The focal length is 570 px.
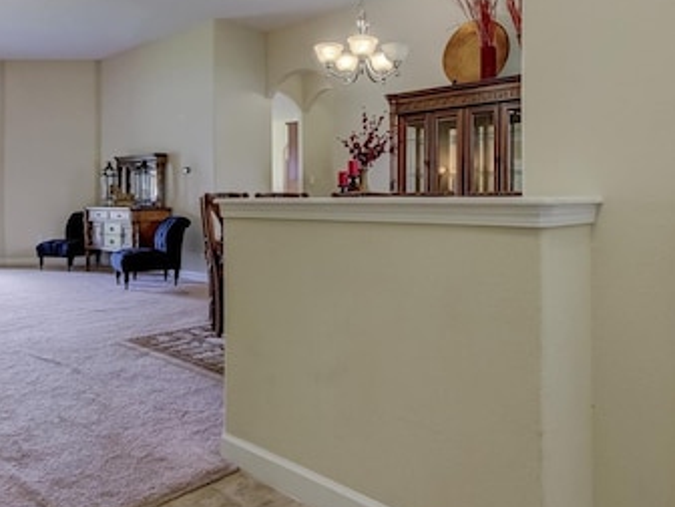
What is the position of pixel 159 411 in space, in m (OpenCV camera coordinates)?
(-0.87, 0.75, 2.87)

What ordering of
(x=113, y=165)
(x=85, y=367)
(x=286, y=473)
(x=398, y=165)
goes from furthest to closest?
(x=113, y=165)
(x=398, y=165)
(x=85, y=367)
(x=286, y=473)

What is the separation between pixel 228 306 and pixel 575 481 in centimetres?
132

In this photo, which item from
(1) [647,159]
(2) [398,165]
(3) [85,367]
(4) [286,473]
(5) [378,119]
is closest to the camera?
(1) [647,159]

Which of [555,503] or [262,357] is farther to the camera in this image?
[262,357]

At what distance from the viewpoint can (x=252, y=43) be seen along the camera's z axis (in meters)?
7.27

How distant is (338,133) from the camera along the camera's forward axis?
6.79 metres

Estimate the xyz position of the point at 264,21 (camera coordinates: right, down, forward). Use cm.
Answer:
(-93, -293, 686)

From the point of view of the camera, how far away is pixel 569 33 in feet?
5.22

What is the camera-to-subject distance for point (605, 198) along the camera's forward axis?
1.58 metres

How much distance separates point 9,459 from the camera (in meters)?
2.37

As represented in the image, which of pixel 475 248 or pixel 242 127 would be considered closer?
pixel 475 248

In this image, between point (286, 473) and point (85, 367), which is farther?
point (85, 367)

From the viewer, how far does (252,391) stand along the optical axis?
224 cm

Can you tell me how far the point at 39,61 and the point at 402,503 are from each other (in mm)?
9342

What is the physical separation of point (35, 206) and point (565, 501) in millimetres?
9254

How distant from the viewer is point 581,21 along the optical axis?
5.14ft

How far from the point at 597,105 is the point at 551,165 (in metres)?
0.21

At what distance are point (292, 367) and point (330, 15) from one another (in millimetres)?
5582

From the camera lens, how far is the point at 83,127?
29.5 ft

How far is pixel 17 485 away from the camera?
2171 millimetres

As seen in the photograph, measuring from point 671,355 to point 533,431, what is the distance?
0.42 meters

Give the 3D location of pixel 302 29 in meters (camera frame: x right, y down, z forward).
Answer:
(-0.45, -2.86, 6.95)
